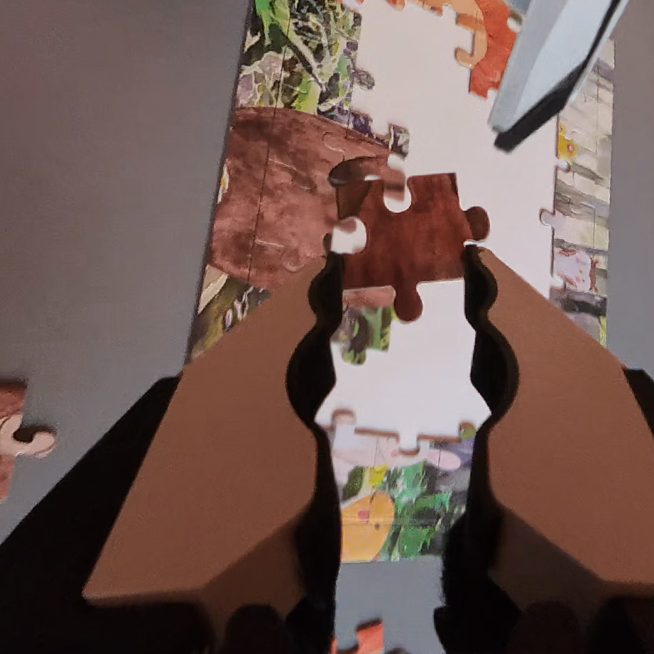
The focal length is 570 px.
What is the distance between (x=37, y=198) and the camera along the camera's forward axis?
20.2cm

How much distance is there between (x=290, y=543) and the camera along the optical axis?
0.234 ft

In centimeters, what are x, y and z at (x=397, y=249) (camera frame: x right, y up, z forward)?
(2.0, 2.1, 15.3)

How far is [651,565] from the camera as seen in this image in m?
0.061

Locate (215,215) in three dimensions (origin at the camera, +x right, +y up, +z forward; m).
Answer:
(-0.039, 0.043, 0.223)

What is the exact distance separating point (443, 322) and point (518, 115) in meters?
0.134

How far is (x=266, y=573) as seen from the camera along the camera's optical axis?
7.0cm

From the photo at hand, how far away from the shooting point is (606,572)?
0.061 meters

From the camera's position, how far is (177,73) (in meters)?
0.222

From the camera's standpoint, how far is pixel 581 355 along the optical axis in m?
0.092

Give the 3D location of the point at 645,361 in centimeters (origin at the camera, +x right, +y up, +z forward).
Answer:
(18.9, -2.0, 31.2)

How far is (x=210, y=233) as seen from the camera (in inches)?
8.76

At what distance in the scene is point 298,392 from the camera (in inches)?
3.82
